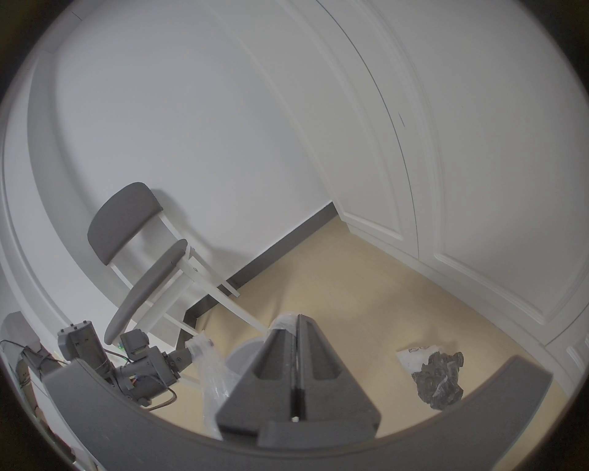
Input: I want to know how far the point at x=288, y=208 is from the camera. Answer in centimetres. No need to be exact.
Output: 84 cm.
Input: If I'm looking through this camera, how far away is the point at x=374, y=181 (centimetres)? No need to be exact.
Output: 35 cm.
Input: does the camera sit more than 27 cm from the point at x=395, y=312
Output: Yep.
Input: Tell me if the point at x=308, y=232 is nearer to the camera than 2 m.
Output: Yep.
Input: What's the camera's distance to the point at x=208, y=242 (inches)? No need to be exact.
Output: 30 in.
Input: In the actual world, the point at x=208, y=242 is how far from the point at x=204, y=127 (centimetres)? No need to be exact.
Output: 56 cm.
